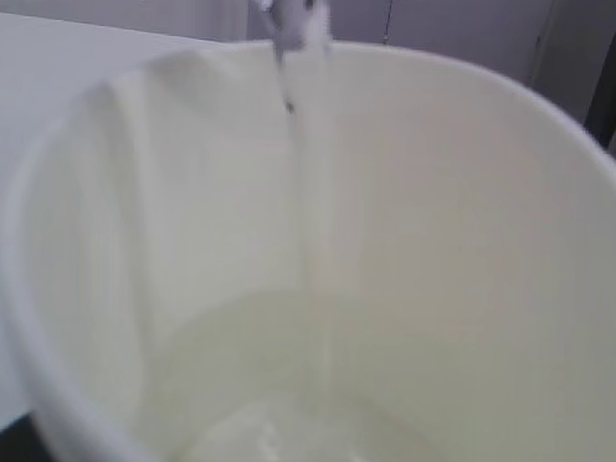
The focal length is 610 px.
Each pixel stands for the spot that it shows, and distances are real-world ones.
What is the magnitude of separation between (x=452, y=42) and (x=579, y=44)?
271 mm

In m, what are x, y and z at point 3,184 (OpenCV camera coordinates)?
(-0.184, -0.028, 0.365)

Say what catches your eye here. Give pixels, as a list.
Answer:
- paper cup (590,326)

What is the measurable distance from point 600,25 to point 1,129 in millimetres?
1294

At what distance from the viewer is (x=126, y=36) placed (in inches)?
23.43

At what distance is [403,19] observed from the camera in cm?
139.1

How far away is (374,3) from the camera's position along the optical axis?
1.377m

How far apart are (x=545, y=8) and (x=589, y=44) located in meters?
0.128

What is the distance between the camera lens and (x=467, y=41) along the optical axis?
1.405 meters

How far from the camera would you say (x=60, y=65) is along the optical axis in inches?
20.61

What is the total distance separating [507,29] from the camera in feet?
4.503

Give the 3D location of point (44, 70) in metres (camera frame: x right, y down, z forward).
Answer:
(-0.226, -0.138, 0.514)

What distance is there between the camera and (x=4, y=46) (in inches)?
21.62

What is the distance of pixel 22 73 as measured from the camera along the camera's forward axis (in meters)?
0.504
